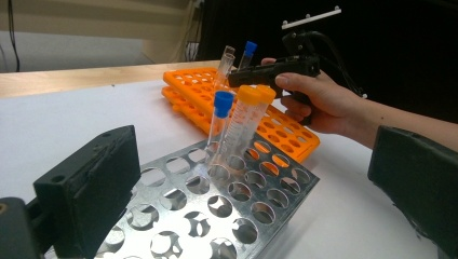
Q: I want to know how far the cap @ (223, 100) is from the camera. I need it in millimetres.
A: 189 millimetres.
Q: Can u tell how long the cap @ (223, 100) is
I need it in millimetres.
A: 23 millimetres.
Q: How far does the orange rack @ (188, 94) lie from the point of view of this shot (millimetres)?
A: 343 millimetres.
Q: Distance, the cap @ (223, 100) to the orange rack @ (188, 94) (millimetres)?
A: 166 millimetres.
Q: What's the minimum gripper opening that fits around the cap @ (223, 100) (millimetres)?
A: 14 millimetres.
